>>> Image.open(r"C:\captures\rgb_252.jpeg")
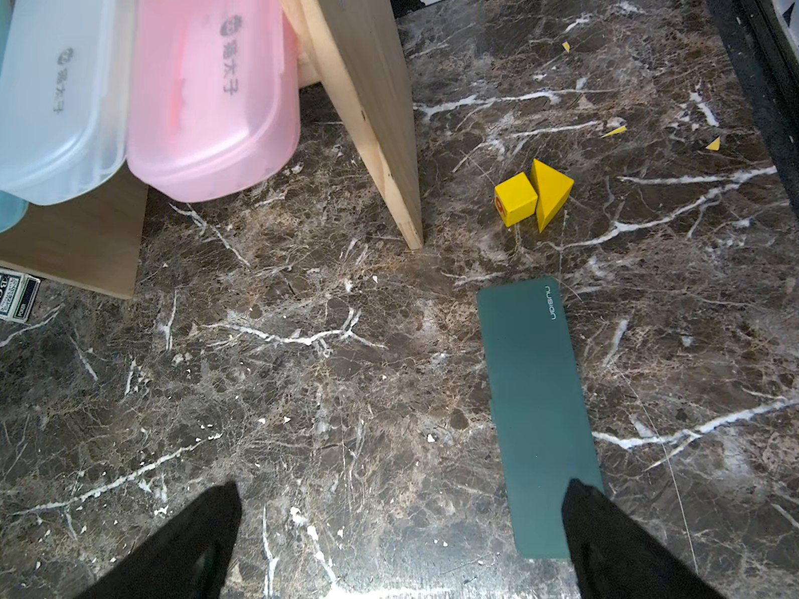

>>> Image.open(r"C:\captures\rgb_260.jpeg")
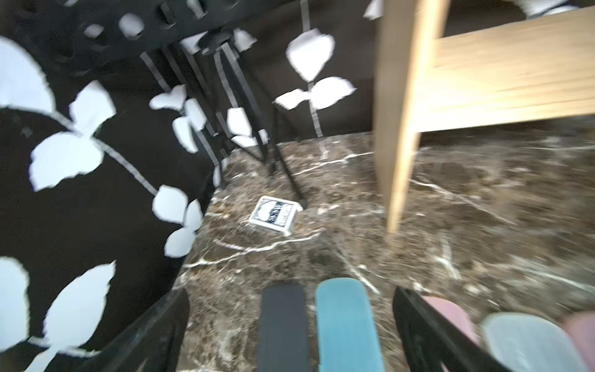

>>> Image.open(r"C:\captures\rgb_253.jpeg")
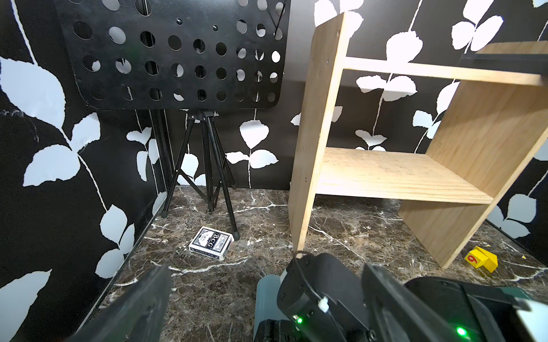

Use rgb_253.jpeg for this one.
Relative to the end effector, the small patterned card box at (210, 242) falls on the left.
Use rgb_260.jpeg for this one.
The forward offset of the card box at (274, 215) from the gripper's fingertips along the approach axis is 11.4 inches.
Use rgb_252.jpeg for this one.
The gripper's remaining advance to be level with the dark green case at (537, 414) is 5.6 inches.
